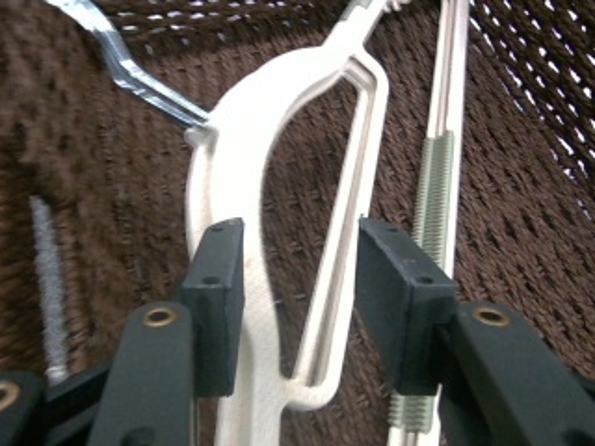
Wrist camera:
How far is pixel x=523, y=62 from me, looking through this camera? I need it in cm.
=> 26 cm
Which of these is closer to the viewer: pixel x=263, y=84 or the ribbed bar at x=436, y=186?
=> pixel x=263, y=84
Would you say pixel x=322, y=121 or pixel x=382, y=21 is farther from the camera?
=> pixel x=382, y=21
Tell me the distance from the viewpoint to pixel x=276, y=236. I need it in cm.
=> 21 cm
Depth to pixel x=482, y=268, please. I need it in cm.
=> 22 cm
